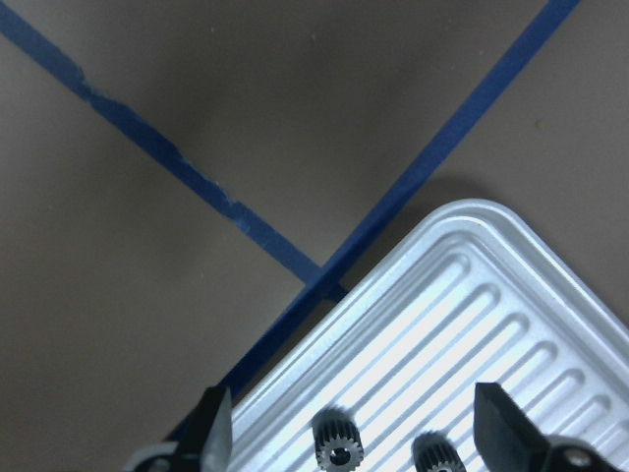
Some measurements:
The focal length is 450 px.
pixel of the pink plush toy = Not in this picture
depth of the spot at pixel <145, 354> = 8.1 inches
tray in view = Yes
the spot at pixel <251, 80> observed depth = 7.4 inches
